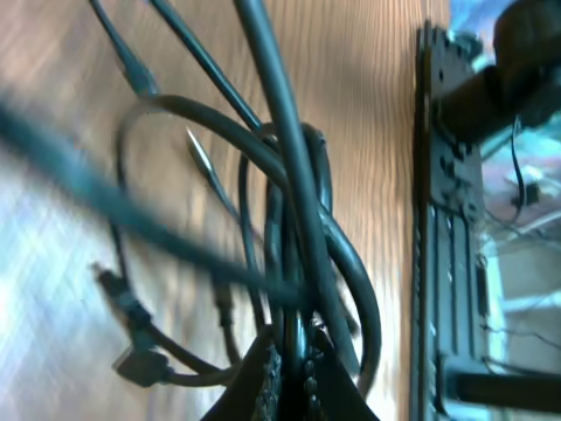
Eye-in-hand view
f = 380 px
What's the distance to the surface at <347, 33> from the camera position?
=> 39.9 centimetres
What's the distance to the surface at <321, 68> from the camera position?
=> 36.6 centimetres
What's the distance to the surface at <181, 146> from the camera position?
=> 28.0 centimetres
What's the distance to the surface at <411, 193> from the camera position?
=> 36.5 centimetres
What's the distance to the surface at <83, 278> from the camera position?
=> 22.7 centimetres
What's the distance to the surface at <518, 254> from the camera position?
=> 152.4 centimetres
